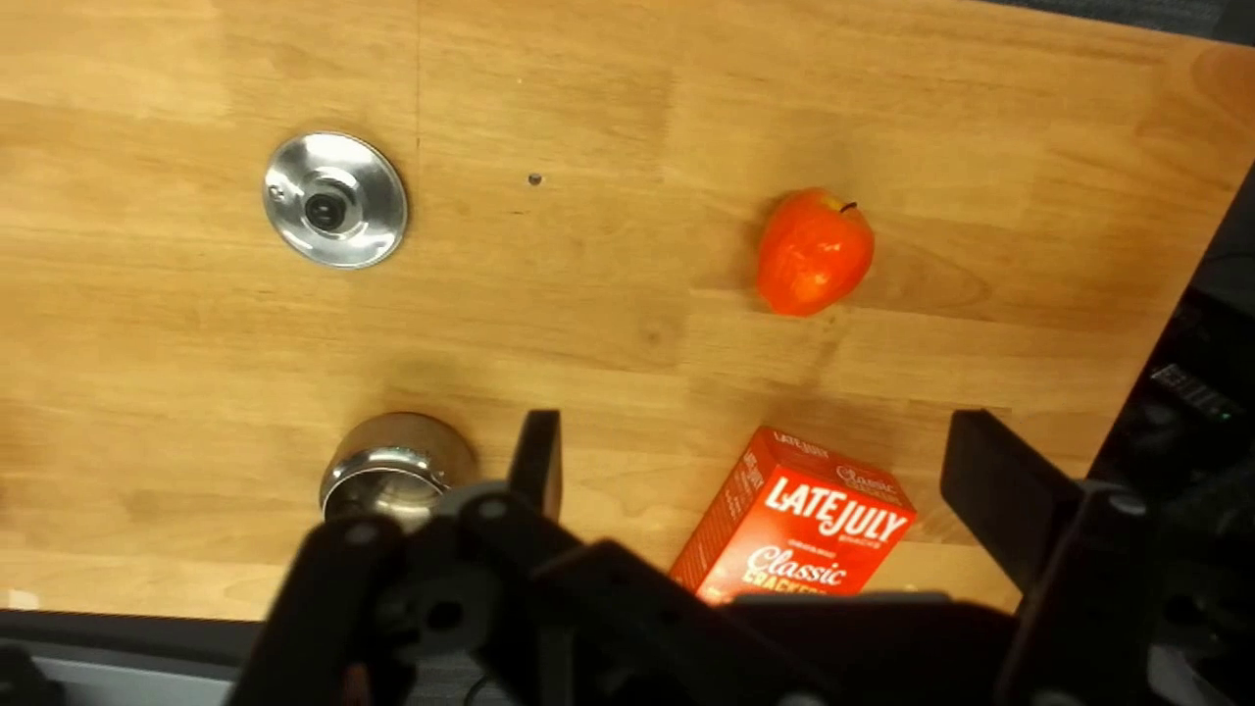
Please estimate how far the table seen at 588,324 lies from the cracker box seen at 802,520. In cm, please. Answer in JSON.
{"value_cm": 23.1}
How about the orange-red fruit seen at 815,253, does it exceed 4 centimeters across? Answer in JSON.
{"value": true}
What is the direct line distance between the orange-red fruit seen at 815,253 and the small knob seen at 325,210, in cm? Answer in JSON.
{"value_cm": 32.1}
